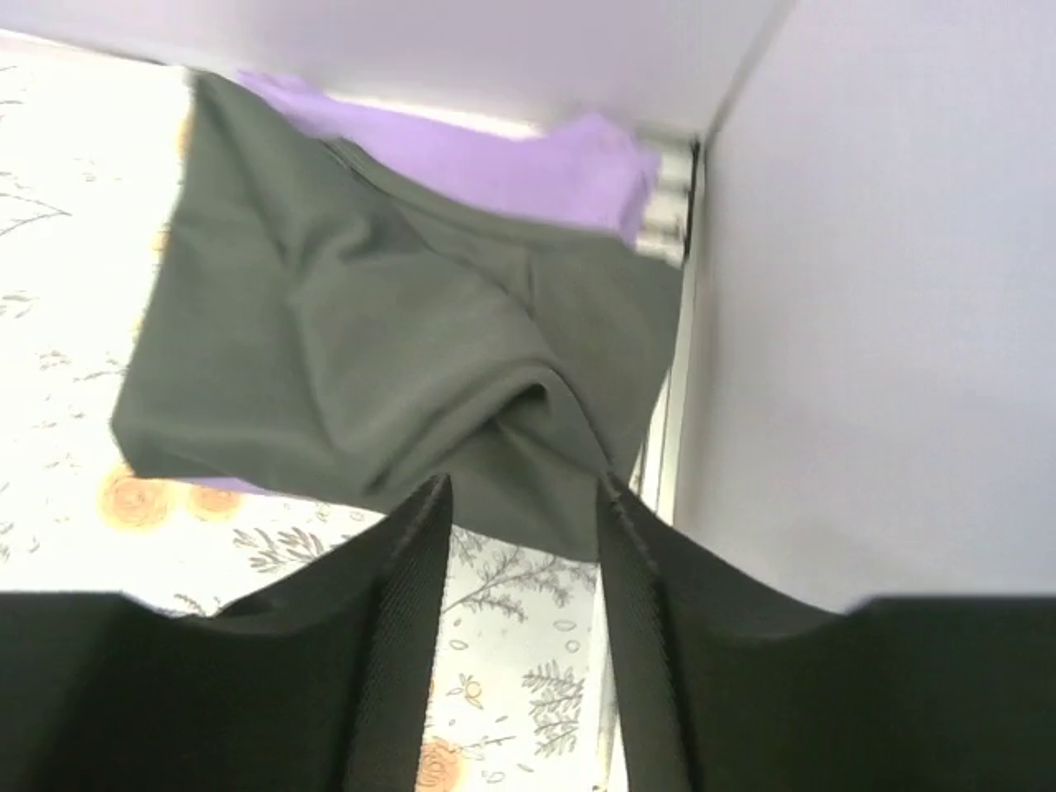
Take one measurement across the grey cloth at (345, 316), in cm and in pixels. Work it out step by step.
Actual span ≈ 24.3 cm
Opposite edges: (161, 271), (657, 393)
Apparent span = sqrt((657 - 161)^2 + (393 - 271)^2) = 511 px
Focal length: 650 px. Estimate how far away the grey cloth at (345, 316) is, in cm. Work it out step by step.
Depth = focal length * actual span / apparent span = 650 * 24.3 / 511 = 30.9 cm
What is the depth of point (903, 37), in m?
0.21
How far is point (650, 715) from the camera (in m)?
0.08
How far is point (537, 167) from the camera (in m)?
0.35
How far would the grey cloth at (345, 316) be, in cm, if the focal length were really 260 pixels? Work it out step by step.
Depth = focal length * actual span / apparent span = 260 * 24.3 / 511 = 12.4 cm
